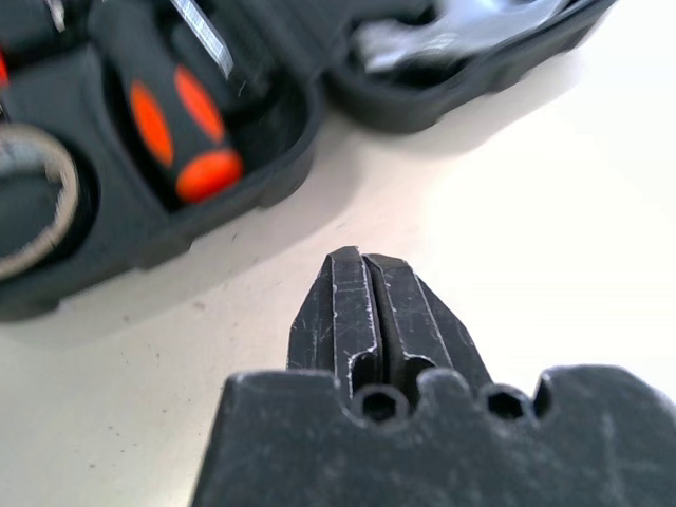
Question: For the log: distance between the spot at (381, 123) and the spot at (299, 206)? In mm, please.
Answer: 45mm.

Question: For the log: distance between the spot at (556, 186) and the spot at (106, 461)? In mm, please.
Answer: 182mm.

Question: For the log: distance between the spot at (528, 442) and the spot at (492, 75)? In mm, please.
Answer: 144mm.

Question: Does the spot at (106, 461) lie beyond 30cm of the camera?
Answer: No.

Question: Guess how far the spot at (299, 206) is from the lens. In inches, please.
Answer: 6.1in.

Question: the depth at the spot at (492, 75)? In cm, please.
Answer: 15.5cm.

